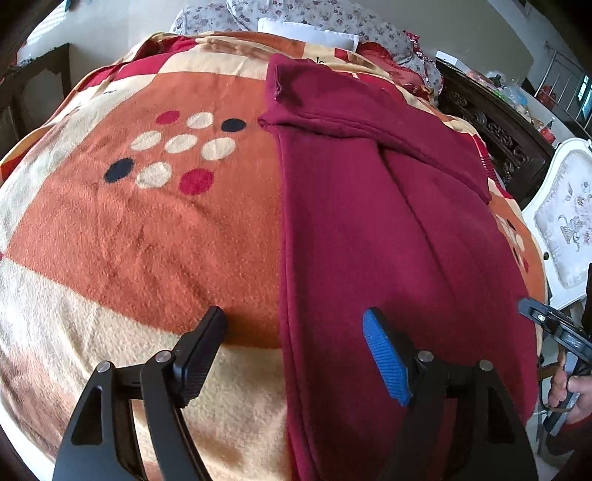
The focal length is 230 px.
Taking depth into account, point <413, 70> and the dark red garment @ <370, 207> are 1.147m apart.
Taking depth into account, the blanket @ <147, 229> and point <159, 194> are 0.031m apart.
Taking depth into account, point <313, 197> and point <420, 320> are 0.114m apart.
